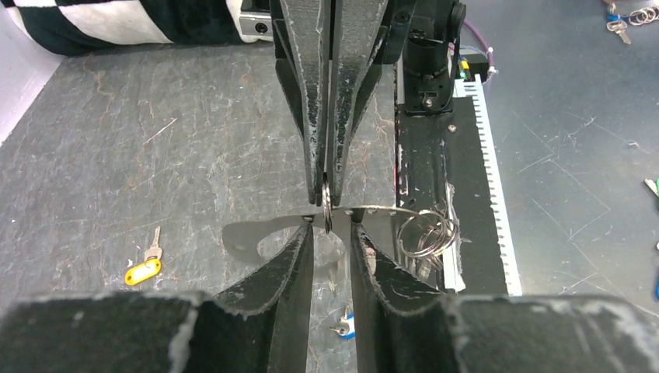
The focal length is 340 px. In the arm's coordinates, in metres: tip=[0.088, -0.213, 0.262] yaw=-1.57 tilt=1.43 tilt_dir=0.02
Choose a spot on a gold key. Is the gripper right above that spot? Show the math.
Gold key: pixel (154, 252)
Spot straight below the gripper: (330, 229)
Offset right in the picture ≈ -0.281 m
Offset up in the picture ≈ 0.096 m (as if seen from straight overhead; perspective puts the point's pixel below the landing spot)
Picture right, in the arm's axes = (cos(yaw), sin(yaw)) = (cos(-1.57), sin(-1.57)) = (0.001, -1.000)
Picture up, in the arm's axes = (-sin(yaw), cos(yaw)) = (1.000, 0.001)
Move = offset right × picture right + offset up × picture up = -0.281 × (0.001, -1.000) + 0.096 × (1.000, 0.001) = (0.096, 0.281) m
Target = tip + move = (0.088, -0.213) + (0.096, 0.281) = (0.184, 0.068) m
Distance to move = √(0.096² + 0.281²) = 0.297 m
Lined up (within 0.02 m)? 0.297 ≥ 0.02, so no
